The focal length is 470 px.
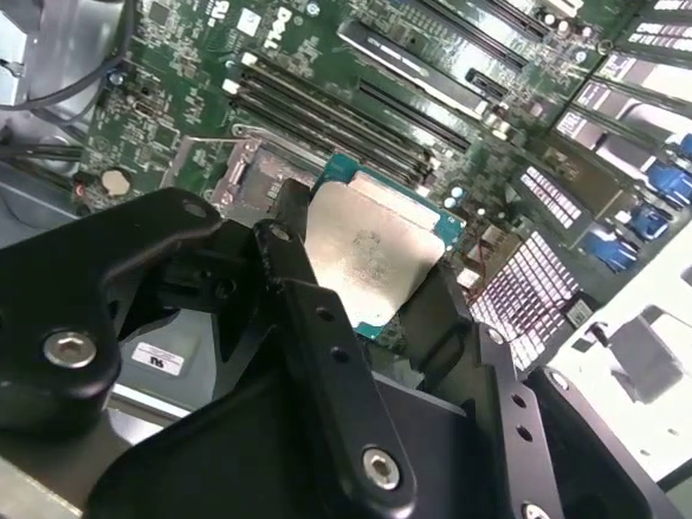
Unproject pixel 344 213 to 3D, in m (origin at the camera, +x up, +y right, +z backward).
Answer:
(0.013, 0.000, -0.135)

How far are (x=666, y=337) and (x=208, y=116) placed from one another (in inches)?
17.03

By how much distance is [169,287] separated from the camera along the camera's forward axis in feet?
0.326

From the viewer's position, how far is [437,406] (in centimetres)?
9.2

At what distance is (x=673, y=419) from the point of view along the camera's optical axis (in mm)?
496

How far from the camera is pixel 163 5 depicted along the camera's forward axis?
0.294m

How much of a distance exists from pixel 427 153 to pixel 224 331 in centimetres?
26.7

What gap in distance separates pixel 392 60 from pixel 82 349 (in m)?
0.226

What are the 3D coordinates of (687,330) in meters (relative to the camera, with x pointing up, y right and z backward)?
(-0.062, 0.300, -0.414)

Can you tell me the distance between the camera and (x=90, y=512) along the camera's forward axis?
0.165 ft

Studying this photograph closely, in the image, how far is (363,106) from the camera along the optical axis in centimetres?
32.5

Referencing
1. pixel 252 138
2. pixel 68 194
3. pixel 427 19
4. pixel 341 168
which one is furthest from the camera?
pixel 68 194

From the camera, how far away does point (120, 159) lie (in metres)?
0.343

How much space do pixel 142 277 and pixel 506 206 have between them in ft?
1.055

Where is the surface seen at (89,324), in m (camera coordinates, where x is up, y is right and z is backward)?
(-0.009, -0.036, -0.064)

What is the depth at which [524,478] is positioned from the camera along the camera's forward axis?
0.074m

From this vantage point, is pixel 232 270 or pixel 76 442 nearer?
pixel 76 442

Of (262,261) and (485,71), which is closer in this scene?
(262,261)

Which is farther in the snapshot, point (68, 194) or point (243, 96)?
point (68, 194)

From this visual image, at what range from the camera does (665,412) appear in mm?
490

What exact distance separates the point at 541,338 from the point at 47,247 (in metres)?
0.255

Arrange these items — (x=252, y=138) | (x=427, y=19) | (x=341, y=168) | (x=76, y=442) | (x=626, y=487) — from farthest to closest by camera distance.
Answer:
1. (x=252, y=138)
2. (x=427, y=19)
3. (x=341, y=168)
4. (x=626, y=487)
5. (x=76, y=442)

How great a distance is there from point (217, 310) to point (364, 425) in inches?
2.10
